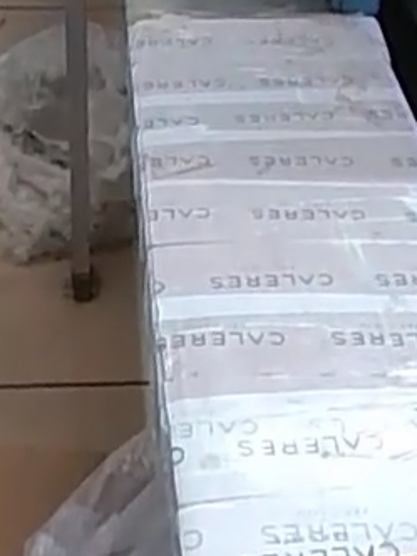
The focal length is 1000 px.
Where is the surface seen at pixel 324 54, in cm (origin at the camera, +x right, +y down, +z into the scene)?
(8.9, -17.2, 76.2)

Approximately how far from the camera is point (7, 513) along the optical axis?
1.000 meters

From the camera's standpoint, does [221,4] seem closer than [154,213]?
No

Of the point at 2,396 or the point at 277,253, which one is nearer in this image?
the point at 277,253

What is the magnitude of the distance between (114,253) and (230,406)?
1.349 meters

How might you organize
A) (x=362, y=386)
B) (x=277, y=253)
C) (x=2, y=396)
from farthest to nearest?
(x=2, y=396) → (x=277, y=253) → (x=362, y=386)

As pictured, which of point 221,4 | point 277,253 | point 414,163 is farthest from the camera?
point 221,4

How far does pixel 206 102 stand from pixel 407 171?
0.149 m

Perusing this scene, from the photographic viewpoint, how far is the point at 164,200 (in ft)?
2.041

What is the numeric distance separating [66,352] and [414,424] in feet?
4.250

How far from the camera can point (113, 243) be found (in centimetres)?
182.7

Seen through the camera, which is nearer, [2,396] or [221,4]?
[221,4]

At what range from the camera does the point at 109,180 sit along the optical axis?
1.757 meters

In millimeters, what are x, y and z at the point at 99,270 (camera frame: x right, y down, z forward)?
(-199, -15, 1829)

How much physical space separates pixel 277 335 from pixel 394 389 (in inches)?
2.62

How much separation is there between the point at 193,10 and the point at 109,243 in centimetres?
104.0

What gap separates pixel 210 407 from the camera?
0.499m

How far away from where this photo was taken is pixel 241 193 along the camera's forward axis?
24.84 inches

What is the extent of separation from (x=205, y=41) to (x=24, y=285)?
109.3cm

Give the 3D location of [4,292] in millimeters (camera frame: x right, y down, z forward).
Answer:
(-365, 25, 1787)

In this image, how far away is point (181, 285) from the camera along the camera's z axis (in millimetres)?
565

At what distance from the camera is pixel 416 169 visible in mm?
667

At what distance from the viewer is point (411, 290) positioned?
0.576 meters
